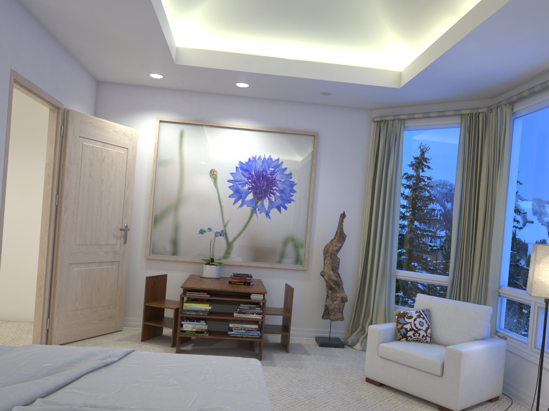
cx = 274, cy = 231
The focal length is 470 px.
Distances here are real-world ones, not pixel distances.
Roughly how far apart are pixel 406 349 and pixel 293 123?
2634 mm

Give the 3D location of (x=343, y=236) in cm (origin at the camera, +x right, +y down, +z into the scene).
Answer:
(71, 6, 486)

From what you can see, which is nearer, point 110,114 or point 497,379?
point 497,379

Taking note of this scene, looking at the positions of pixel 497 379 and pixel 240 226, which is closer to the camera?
pixel 497 379

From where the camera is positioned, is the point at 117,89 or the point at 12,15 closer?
the point at 12,15

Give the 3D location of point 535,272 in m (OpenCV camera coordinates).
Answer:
(1.55, 0.25, 2.83)

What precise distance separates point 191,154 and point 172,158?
196mm

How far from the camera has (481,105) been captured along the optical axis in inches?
173

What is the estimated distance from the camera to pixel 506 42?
3089 mm

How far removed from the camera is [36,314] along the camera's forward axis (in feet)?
12.9

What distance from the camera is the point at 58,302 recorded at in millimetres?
4029

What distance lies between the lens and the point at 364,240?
504 cm

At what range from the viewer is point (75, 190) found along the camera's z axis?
13.5 ft

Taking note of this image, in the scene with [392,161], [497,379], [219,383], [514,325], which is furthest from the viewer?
[392,161]

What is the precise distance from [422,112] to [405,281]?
67.4 inches

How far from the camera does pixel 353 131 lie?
5.07m

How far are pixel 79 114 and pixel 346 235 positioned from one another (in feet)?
9.36

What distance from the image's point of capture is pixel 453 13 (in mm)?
3330

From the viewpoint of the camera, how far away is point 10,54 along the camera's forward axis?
9.91 ft

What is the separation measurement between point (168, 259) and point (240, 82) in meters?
1.92

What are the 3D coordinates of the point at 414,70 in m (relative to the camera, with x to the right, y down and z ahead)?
(1.16, -1.33, 3.93)

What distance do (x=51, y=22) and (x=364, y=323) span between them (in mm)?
3869

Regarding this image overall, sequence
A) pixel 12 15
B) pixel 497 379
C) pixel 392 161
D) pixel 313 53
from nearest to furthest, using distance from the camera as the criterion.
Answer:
pixel 12 15 → pixel 497 379 → pixel 313 53 → pixel 392 161
